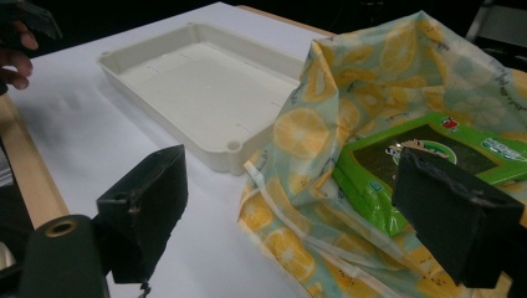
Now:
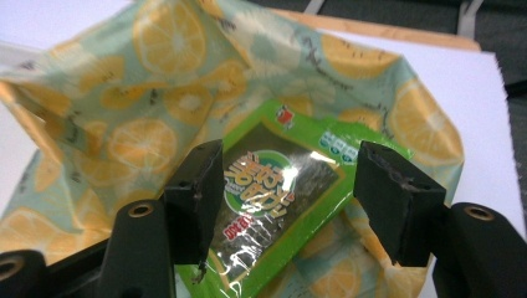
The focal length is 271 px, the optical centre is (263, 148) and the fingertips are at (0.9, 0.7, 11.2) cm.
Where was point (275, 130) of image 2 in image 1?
[439, 131]
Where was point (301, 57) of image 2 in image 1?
[492, 77]
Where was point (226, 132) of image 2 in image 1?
[393, 125]
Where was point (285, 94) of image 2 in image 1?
[454, 109]
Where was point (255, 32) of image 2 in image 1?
[462, 55]
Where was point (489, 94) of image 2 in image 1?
out of view
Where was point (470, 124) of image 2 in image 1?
out of view
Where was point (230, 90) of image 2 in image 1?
[393, 104]
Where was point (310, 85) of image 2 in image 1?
[482, 104]
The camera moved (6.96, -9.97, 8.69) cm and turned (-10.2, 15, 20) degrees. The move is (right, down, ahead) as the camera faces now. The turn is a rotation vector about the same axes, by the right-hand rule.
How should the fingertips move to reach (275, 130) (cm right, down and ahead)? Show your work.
Same point in image 1: (439, 131)
Lens distortion: small
Without the rotation = (439, 131) rotated by (10.2, -15, -20) degrees = (335, 43)
Disparity in y = 43 - 130 = -87 px
Pixels from centre = 43 - 148 = -105 px
Depth = (focal length * move down - pixels from centre * move ahead) / disparity = (271 * (-9.97) - (-105) * 8.69) / (-87) = (-2701.87 - (-912.45)) / (-87) = -1789.42 / (-87) = 20.6 cm
Right of the camera = (x - centre x) * depth / focal length = (275 - 263) * 20.6 / 271 = 0.9 cm
Down from the camera = (y - centre y) * depth / focal length = (130 - 148) * 20.6 / 271 = -1.4 cm
From the fingertips = (right, down, depth) - fingertips = (0.9, -1.4, 20.6) - (0.9, 0.7, 11.2) = (0.0, -2.1, 9.4) cm
Between the fingers? no
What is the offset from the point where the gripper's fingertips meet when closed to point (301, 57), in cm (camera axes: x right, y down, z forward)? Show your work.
Same point in image 1: (492, 77)
Lens distortion: small
Without the rotation = (492, 77) rotated by (10.2, -15, -20) degrees = (364, -20)
Disparity in y = -20 - 57 = -77 px
Pixels from centre = -20 - 148 = -168 px
Depth = (focal length * move down - pixels from centre * move ahead) / disparity = (271 * (-9.97) - (-168) * 8.69) / (-77) = (-2701.87 - (-1459.92)) / (-77) = -1241.95 / (-77) = 16.1 cm
Right of the camera = (x - centre x) * depth / focal length = (301 - 263) * 16.1 / 271 = 2.3 cm
Down from the camera = (y - centre y) * depth / focal length = (57 - 148) * 16.1 / 271 = -5.4 cm
From the fingertips = (right, down, depth) - fingertips = (2.3, -5.4, 16.1) - (0.9, 0.7, 11.2) = (1.4, -6.1, 4.9) cm
Between the fingers? no
